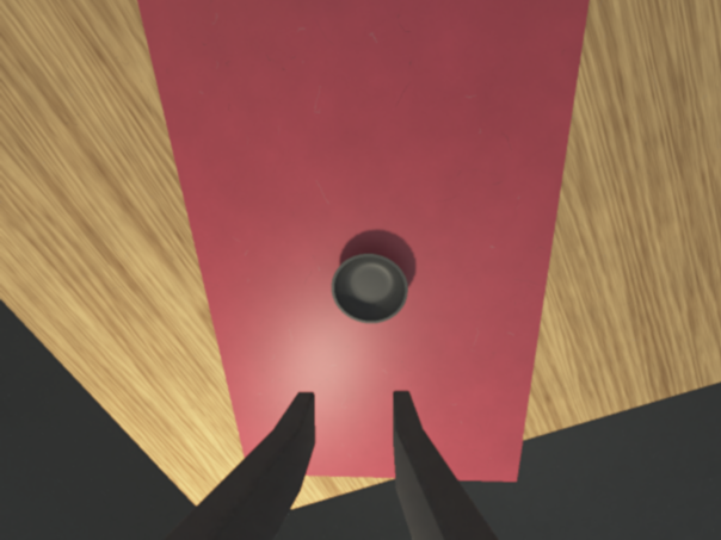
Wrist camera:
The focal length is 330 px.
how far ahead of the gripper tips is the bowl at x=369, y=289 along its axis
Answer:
around 23.0 cm
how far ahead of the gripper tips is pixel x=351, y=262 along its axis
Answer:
around 21.3 cm
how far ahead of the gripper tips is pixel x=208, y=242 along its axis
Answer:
around 23.0 cm
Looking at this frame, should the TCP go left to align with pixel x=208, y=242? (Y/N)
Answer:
Y
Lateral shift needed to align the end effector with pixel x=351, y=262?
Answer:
1.9 cm left
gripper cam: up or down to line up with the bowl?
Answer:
up
